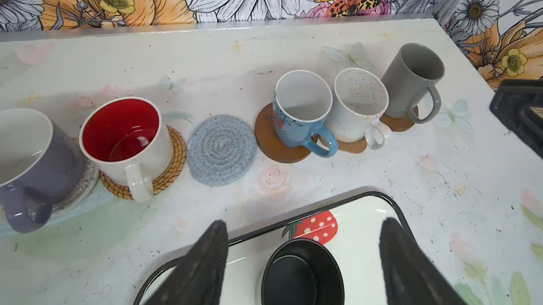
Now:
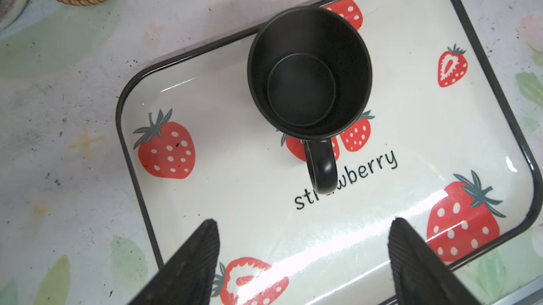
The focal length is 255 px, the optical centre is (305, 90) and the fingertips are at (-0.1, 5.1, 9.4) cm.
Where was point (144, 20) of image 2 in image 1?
[174, 215]
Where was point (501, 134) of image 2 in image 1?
out of view
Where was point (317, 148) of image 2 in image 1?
out of view
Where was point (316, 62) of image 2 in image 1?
[303, 264]
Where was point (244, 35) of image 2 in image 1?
[249, 237]
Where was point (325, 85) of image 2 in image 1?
[308, 290]
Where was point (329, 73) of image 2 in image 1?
[312, 277]
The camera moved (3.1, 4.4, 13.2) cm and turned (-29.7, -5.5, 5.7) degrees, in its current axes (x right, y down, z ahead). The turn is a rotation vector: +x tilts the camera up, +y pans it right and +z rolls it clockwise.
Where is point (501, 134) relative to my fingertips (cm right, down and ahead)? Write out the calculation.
Match in image 1: out of view, so can't triangulate
Estimated depth ≈ 26.1 cm
Right of the camera ≈ 20.1 cm
Down from the camera ≈ 4.3 cm
From the fingertips = (right, down, depth) - fingertips = (20.1, 4.3, 26.1) - (-0.1, 5.1, 9.4) = (20.2, -0.8, 16.7) cm
Would the fingertips close on that exact spot? no
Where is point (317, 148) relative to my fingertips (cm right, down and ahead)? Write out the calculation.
Match in image 1: out of view, so can't triangulate
Estimated depth ≈ 17.3 cm
Right of the camera ≈ 0.8 cm
Down from the camera ≈ 3.7 cm
From the fingertips = (right, down, depth) - fingertips = (0.8, 3.7, 17.3) - (-0.1, 5.1, 9.4) = (0.9, -1.4, 7.9) cm
Would the fingertips close on that exact spot? no
